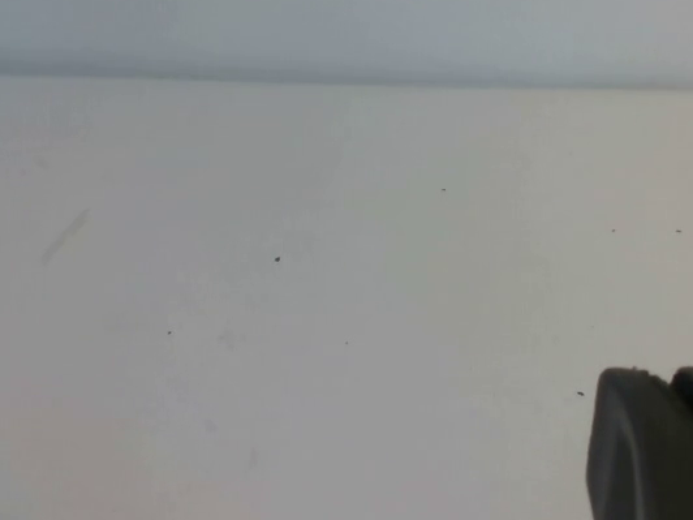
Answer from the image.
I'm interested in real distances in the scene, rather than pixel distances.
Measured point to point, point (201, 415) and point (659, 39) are 533 mm apart.
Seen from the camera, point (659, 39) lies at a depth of 691 mm.
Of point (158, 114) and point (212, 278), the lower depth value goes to point (212, 278).
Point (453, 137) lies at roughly 651 mm from the camera.
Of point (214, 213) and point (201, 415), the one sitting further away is point (214, 213).
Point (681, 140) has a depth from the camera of 632 mm.
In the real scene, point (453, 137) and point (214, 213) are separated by 217 mm, point to point.
